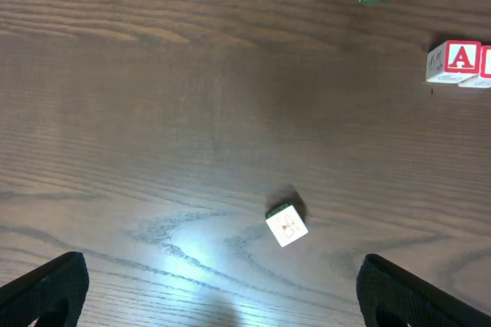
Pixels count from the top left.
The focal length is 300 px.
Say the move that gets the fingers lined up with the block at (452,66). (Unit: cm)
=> 21.3 cm right and 3.5 cm up, then it's aligned.
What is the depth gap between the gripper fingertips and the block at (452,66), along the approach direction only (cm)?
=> Roughly 20.9 cm.
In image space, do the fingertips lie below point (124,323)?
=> No.
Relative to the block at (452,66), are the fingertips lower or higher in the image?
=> In the image, the fingertips appear lower than the block at (452,66).
